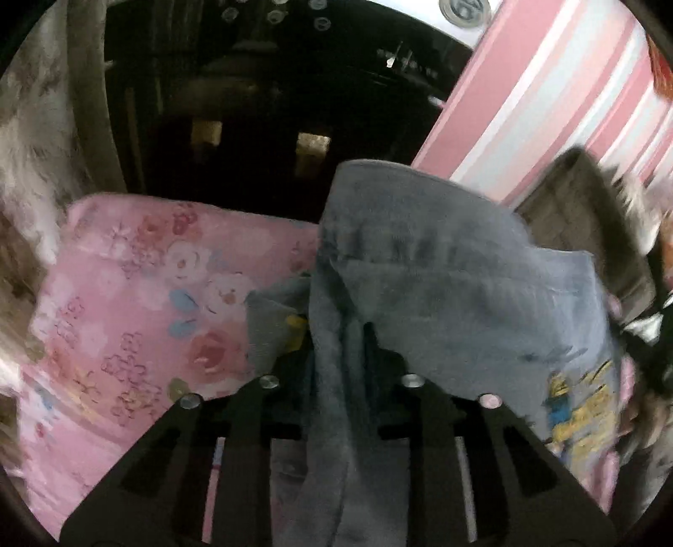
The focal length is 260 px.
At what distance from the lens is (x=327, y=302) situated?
0.411 ft

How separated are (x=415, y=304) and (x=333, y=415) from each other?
7.8cm

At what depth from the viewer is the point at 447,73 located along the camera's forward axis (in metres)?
0.176

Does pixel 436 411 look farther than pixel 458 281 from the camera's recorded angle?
No

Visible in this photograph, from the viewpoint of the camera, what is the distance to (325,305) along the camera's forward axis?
124mm

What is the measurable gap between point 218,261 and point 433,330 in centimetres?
14.2

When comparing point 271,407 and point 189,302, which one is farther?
point 189,302

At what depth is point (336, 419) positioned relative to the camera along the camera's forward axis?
9.4 centimetres

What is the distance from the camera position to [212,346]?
131 millimetres

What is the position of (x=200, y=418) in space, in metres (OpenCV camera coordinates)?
(-0.041, 0.045, 0.061)

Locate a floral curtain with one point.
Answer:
(38, 126)

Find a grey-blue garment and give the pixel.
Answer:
(454, 294)

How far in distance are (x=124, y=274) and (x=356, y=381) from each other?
0.159 meters

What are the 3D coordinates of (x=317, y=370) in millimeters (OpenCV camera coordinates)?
(-8, 42, 104)

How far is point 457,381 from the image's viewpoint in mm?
130

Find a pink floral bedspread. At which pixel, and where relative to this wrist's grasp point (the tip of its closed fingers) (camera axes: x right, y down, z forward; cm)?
(139, 303), offset (-12.2, -1.4, -0.4)

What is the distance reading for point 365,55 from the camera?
16.9 centimetres

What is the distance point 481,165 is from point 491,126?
5.36 inches

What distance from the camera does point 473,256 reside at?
0.493ft

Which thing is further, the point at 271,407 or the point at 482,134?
the point at 482,134
